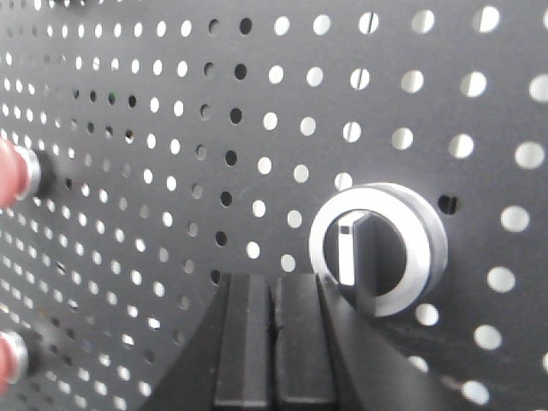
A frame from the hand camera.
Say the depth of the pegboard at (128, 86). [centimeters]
I'd estimate 18.8 cm.
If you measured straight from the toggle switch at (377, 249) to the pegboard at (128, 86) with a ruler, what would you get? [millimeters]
About 134 mm apart.
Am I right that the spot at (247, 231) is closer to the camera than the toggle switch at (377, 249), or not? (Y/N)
N
